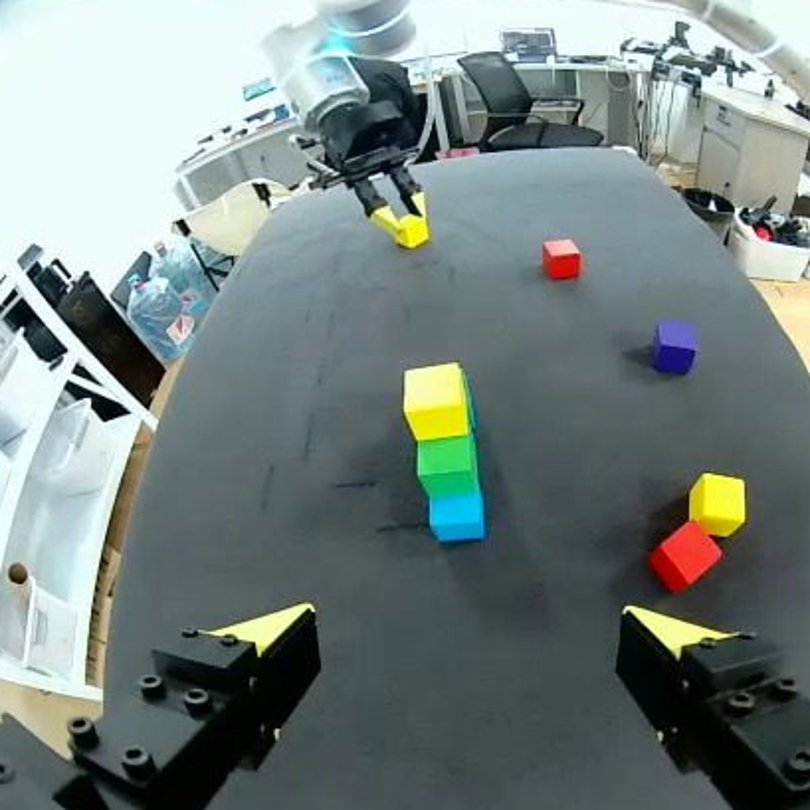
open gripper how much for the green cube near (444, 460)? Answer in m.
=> 0.032 metres
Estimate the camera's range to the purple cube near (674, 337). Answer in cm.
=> 29.3 centimetres
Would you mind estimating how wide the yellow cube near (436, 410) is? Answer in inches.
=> 1.3 inches
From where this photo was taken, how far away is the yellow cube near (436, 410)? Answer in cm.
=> 21.8 centimetres
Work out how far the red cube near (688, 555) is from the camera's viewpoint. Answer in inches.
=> 8.4 inches
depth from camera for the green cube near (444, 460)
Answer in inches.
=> 9.1 inches
